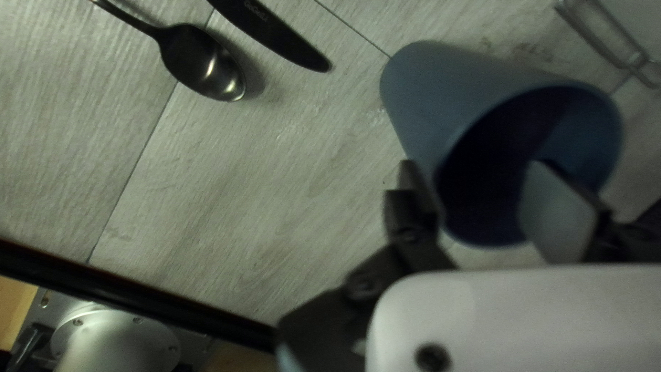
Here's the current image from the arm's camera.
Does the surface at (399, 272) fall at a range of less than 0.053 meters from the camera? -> no
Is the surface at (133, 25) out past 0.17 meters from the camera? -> yes
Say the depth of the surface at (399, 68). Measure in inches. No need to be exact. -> 10 inches.
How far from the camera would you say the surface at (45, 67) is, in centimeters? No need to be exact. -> Close to 26 centimeters.
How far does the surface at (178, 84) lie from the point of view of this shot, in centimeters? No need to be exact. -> The depth is 27 centimeters.
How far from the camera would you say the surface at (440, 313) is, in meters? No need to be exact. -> I'd estimate 0.08 meters.
